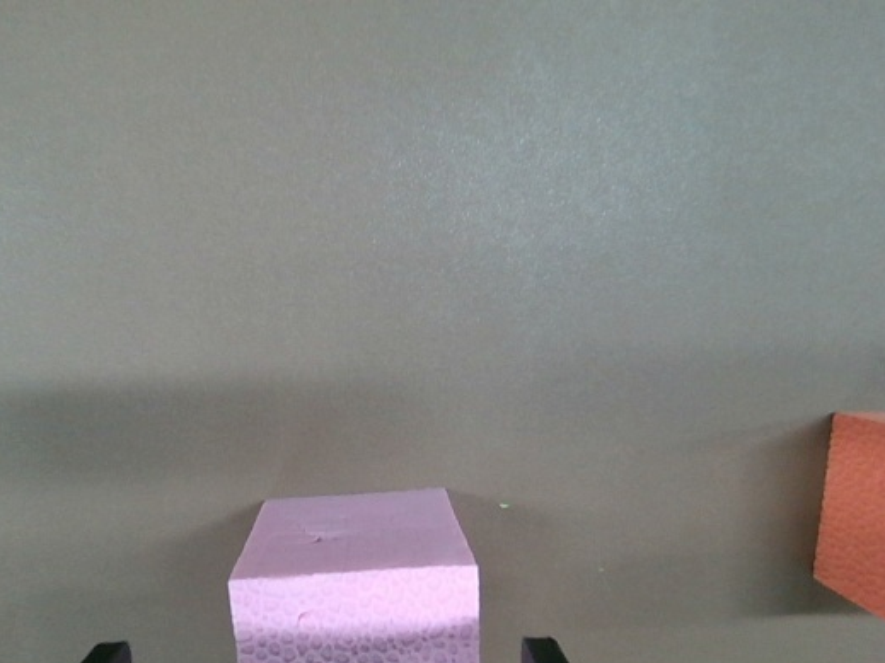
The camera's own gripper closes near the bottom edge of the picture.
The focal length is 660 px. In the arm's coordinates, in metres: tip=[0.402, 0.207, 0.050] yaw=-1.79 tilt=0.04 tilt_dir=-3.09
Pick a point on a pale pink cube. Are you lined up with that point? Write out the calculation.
Pale pink cube: pixel (358, 639)
Going straight down, the gripper lands at: (327, 651)
Gap right in the image: about 0.008 m
Gap up in the image: about 0.006 m
Image right, in the arm's axes = (cos(yaw), sin(yaw)) = (cos(-1.79), sin(-1.79)) = (-0.217, -0.976)
Image up, in the arm's axes = (-sin(yaw), cos(yaw)) = (0.976, -0.217)
Move = gap right * image right + gap up * image up = 0.008 * (-0.217, -0.976) + 0.006 * (0.976, -0.217) = (0.004, -0.009) m
Goal = tip + move = (0.402, 0.207) + (0.004, -0.009) = (0.406, 0.198) m
Distance to move = sqrt(0.004^2 + (-0.009)^2) = 0.010 m
Lined up (within 0.02 m)? 0.010 < 0.02, so yes
